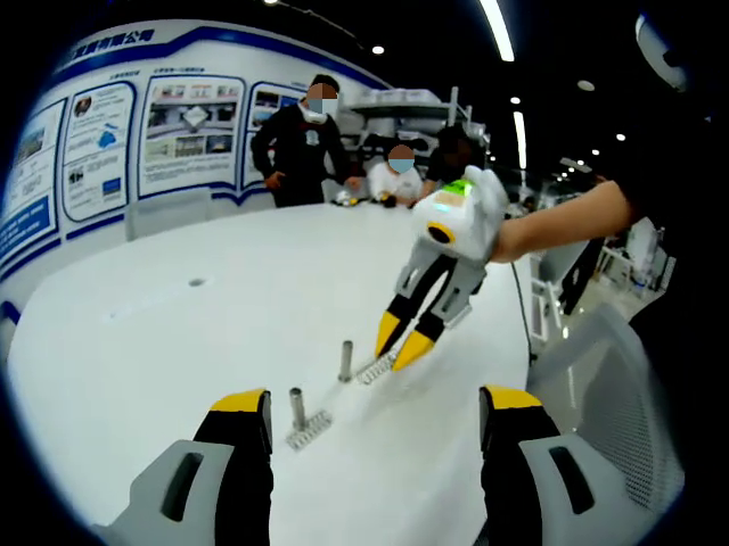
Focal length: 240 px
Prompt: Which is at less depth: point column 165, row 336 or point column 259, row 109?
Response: Point column 165, row 336

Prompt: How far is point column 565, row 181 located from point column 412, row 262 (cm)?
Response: 510.4 centimetres

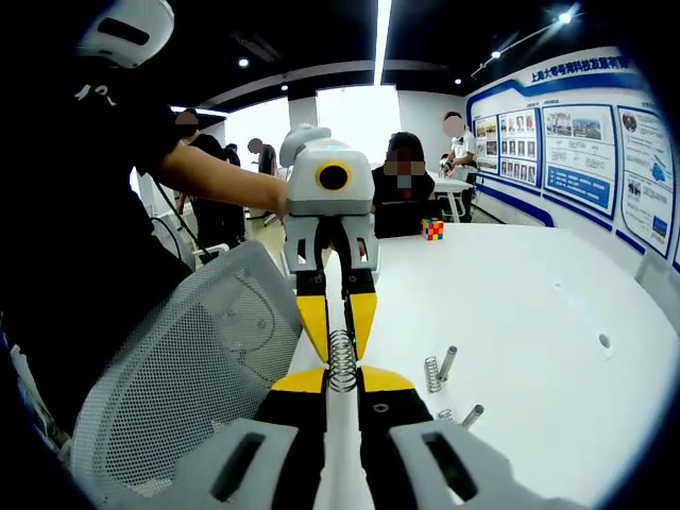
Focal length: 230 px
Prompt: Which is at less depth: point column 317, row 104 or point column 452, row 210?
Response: Point column 452, row 210

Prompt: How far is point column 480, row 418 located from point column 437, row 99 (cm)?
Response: 518.0 centimetres

